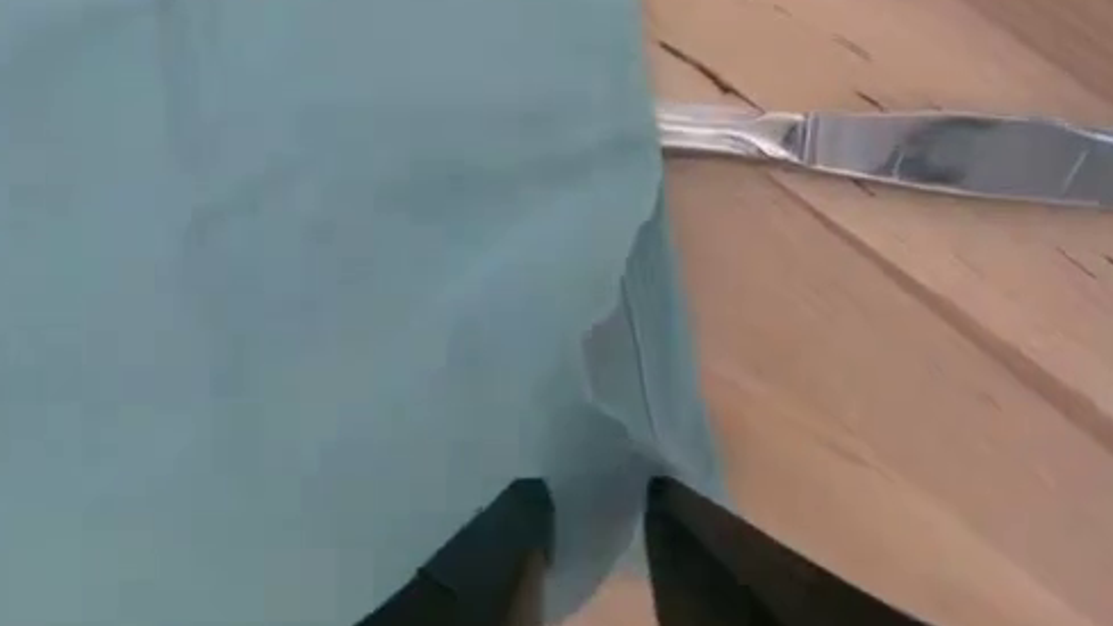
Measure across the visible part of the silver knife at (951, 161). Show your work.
True size ≈ 1.9 cm
Opposite edges: (949, 191), (956, 114)
Apparent size = sqrt((956 - 949)^2 + (191 - 114)^2) = 77 px
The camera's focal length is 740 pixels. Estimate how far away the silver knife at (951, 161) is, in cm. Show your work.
Distance = focal length * true size / apparent size = 740 * 1.9 / 77 = 18.3 cm
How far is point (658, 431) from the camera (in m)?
0.19
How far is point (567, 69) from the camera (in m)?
0.18
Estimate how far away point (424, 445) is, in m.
0.19
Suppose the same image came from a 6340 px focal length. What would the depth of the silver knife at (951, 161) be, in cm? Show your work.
Distance = focal length * true size / apparent size = 6340 * 1.9 / 77 = 156.4 cm
